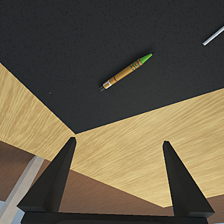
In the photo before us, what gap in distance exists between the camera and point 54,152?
389 millimetres

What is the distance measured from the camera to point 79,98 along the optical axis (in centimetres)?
25.6

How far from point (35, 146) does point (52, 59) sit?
257 mm

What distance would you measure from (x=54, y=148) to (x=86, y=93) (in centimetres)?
20.9

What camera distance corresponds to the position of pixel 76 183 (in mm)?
2343

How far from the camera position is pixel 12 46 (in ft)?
0.683

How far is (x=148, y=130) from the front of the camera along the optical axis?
0.291 m

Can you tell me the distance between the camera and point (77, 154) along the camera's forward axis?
15.17 inches

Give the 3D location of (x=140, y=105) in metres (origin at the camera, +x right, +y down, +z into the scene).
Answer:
(0.053, -0.011, 0.249)

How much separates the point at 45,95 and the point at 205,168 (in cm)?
43.1

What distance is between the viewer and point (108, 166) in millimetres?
411

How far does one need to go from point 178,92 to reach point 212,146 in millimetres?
184

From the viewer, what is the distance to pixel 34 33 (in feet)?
0.632

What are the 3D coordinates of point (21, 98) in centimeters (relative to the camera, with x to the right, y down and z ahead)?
(-16.7, -2.4, 27.4)

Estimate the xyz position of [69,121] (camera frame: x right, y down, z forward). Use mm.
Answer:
(-86, 19, 298)

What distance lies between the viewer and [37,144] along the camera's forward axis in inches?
14.67

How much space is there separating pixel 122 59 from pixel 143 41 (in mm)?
37
